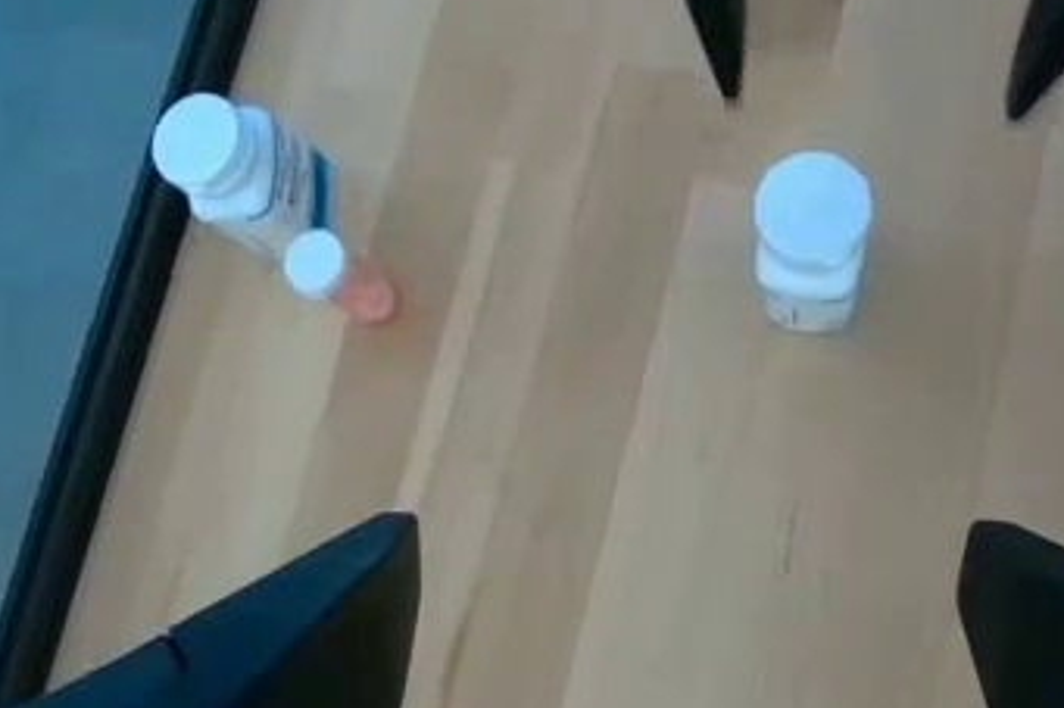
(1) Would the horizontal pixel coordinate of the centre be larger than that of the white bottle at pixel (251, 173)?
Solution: Yes
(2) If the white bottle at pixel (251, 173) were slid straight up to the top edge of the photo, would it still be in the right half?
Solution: No
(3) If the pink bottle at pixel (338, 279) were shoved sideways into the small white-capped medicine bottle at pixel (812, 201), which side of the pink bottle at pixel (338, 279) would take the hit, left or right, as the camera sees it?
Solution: Right
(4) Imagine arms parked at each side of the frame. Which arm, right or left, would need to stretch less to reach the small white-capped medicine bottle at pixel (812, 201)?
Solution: Right
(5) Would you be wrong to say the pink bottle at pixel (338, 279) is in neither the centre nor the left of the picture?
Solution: Yes
